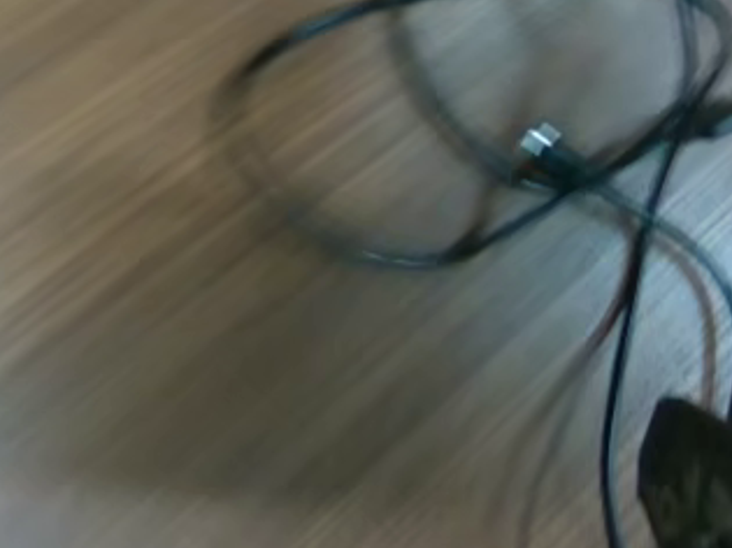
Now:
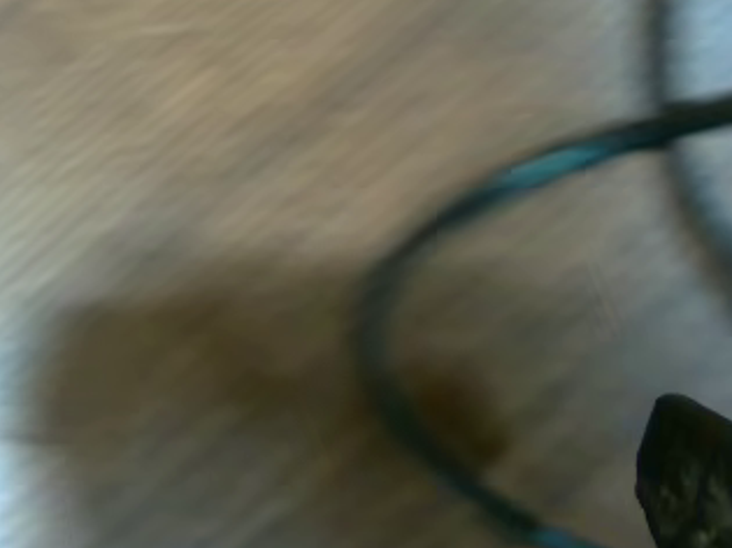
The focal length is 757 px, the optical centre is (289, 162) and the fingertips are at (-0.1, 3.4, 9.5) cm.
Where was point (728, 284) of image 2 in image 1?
[411, 89]
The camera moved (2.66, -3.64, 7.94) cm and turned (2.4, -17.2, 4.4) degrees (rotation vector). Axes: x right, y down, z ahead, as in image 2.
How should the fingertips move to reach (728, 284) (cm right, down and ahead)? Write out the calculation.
In image 1: (411, 89)
Lens distortion: small
Corrected for the turn = (411, 89) rotated by (-2.4, 17.2, -4.4) degrees = (657, 96)
Disparity in y = 96 − 284 = -188 px
Pixels from centre = 96 − 162 = -66 px
Depth = (focal length × move down − pixels from centre × move ahead) / disparity = (757 × (-3.64) − (-66) × 7.94) / (-188) = (-2755.48 − (-524.04)) / (-188) = -2231.44 / (-188) = 11.9 cm
Right of the camera = (x − centre x) × depth / focal length = (728 − 289) × 11.9 / 757 = 6.9 cm
Down from the camera = (y − centre y) × depth / focal length = (284 − 162) × 11.9 / 757 = 1.9 cm
From the fingertips = (right, down, depth) − fingertips = (6.9, 1.9, 11.9) − (-0.1, 3.4, 9.5) = (7.0, -1.5, 2.4) cm
Would the fingertips close on that exact spot? no
